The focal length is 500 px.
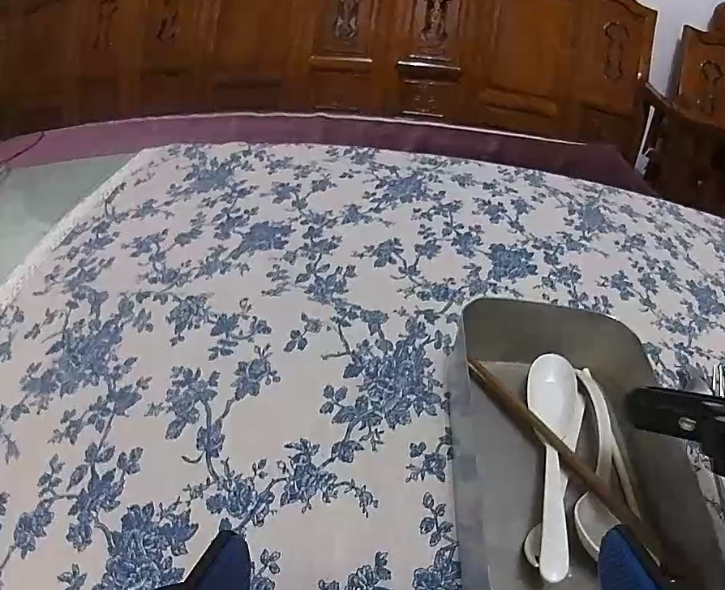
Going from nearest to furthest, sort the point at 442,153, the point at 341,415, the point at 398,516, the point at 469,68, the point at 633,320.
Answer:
the point at 398,516, the point at 341,415, the point at 633,320, the point at 442,153, the point at 469,68

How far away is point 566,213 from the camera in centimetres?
56.9

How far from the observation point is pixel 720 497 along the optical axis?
247 millimetres

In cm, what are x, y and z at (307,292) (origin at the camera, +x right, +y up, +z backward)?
(-4.3, 0.3, -39.4)

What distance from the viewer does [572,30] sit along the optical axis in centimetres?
112.8

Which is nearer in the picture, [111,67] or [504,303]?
[504,303]

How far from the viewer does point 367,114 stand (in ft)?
4.118

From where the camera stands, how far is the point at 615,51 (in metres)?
1.133

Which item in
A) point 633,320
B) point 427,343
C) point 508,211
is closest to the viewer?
point 427,343

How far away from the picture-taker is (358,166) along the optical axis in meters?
0.620

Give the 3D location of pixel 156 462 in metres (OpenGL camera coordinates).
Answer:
(-0.121, -0.090, -0.260)

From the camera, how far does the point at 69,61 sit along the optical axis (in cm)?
120.4

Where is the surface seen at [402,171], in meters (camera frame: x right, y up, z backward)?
(0.047, 0.157, -0.619)

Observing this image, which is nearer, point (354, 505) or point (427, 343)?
point (354, 505)

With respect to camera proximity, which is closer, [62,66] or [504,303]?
[504,303]

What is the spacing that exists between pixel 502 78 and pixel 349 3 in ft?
1.453

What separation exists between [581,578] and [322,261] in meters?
0.322

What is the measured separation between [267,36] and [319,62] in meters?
0.164

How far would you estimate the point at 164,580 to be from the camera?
0.204 metres

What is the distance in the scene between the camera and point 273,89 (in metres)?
1.236

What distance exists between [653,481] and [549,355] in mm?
105

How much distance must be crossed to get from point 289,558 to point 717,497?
0.904 ft

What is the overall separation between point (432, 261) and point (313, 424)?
8.34 inches
